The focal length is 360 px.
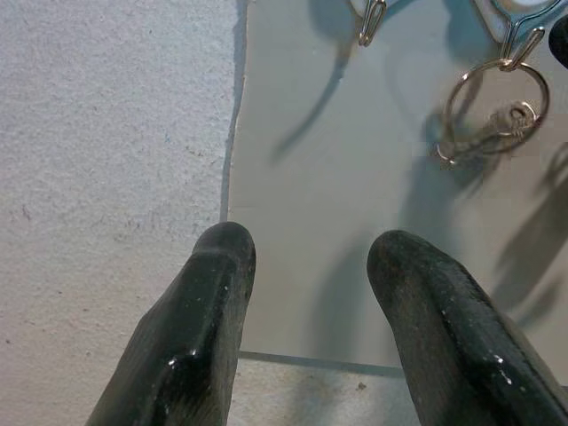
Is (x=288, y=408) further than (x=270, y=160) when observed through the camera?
Yes

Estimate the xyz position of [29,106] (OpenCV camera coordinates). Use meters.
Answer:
(-0.121, -0.049, 0.168)

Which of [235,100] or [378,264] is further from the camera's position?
[235,100]

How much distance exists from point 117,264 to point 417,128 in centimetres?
16.7

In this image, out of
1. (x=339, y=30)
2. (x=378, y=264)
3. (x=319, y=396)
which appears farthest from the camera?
(x=319, y=396)

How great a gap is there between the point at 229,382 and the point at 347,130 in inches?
4.89

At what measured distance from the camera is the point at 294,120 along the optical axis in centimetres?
16.7

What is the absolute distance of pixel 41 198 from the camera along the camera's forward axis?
0.595 feet

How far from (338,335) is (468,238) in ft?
0.28

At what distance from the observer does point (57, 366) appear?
0.701 feet

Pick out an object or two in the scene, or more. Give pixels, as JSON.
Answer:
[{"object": "key ring", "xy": [494, 98]}]

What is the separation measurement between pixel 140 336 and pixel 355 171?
131mm

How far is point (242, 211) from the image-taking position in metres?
0.18

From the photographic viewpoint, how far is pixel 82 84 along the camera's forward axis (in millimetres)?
165

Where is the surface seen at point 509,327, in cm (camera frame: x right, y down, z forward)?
(3.9, 2.0, 6.3)

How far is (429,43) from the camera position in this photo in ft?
0.51

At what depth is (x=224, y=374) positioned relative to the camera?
0.07m

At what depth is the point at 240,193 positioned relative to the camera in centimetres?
17.9
